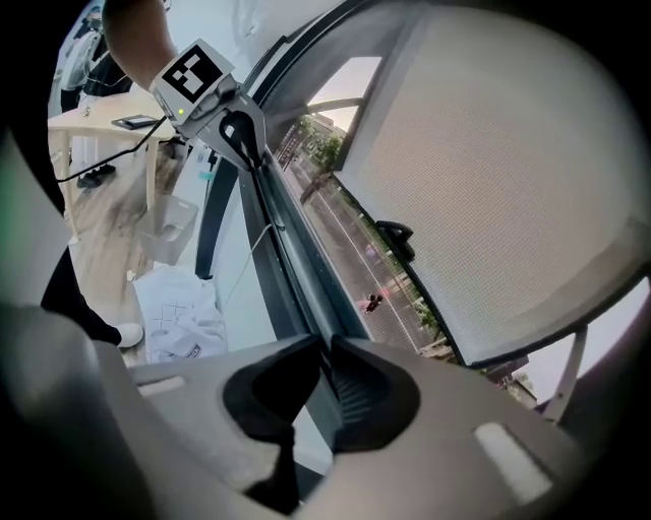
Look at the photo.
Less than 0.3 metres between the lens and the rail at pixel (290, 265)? Yes
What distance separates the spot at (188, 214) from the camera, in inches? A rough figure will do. 31 inches
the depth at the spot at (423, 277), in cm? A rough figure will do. 37 centimetres
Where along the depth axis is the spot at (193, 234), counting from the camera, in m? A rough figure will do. 0.88 metres
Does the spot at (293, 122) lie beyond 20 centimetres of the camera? Yes
